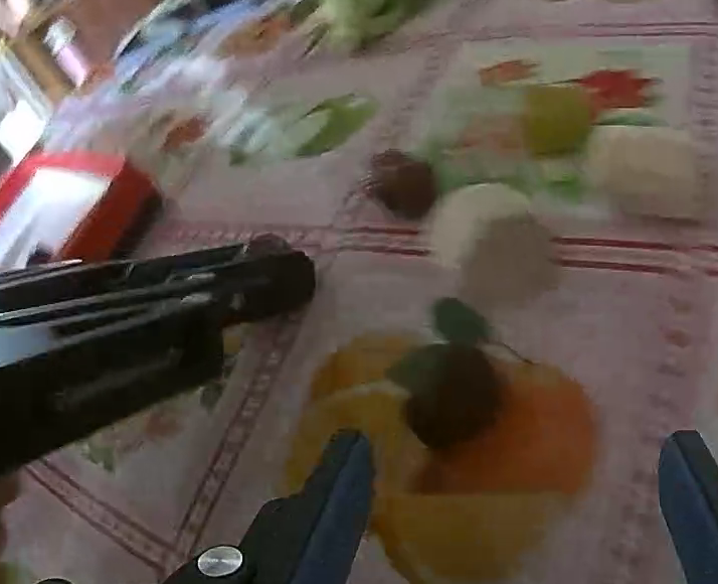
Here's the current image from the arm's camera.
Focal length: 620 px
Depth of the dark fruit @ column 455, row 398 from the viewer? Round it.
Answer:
Around 15 centimeters.
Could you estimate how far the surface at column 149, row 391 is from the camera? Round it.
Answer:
Around 12 centimeters.
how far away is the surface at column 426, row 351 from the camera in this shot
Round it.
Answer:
Around 17 centimeters.
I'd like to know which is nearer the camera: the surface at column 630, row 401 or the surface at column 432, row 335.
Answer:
The surface at column 630, row 401.
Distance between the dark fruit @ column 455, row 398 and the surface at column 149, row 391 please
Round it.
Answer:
Around 7 centimeters.
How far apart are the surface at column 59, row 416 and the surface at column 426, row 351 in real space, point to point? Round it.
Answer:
Around 10 centimeters.
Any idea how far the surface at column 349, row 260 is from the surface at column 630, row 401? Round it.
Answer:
Around 11 centimeters.
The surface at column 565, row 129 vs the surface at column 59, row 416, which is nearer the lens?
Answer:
The surface at column 59, row 416.
